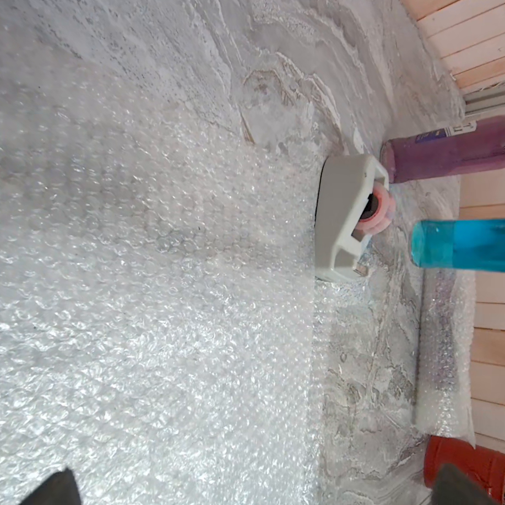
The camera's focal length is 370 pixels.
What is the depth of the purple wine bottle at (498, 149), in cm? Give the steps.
Physical span ≈ 5.0 cm
Edge pixels: (491, 117), (502, 167)
Span in pixels = sqrt((502 - 491)^2 + (167 - 117)^2) = 51 px
Depth = focal length * physical span / span in pixels = 370 * 5.0 / 51 = 36.3 cm
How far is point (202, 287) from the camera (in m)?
0.270
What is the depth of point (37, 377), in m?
0.193
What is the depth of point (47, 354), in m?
0.197
